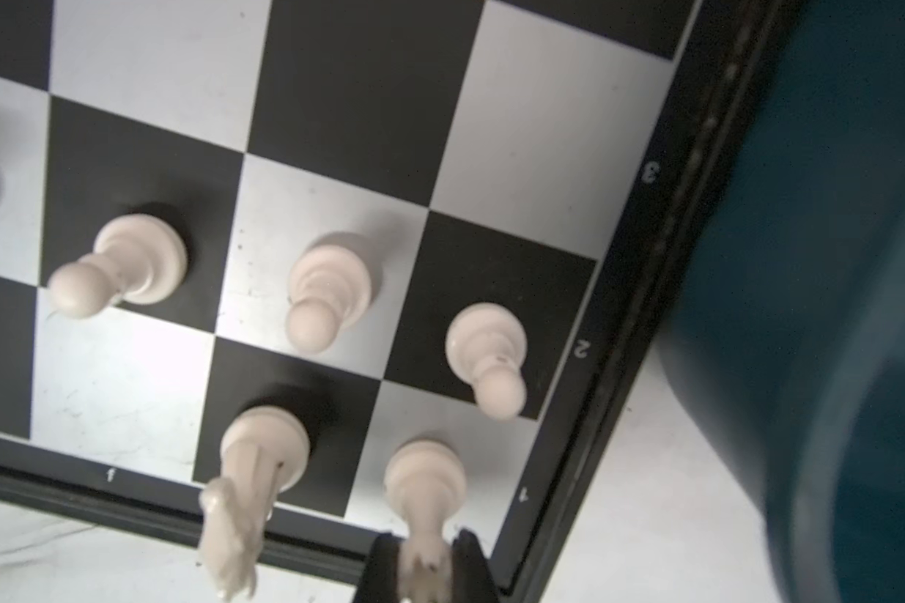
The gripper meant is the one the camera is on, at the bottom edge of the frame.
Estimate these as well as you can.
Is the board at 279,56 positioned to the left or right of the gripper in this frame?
Left.
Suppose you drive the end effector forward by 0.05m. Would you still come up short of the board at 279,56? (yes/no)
No.
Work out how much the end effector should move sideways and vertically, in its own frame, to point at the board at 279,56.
0.023m to the left, 0.081m up.
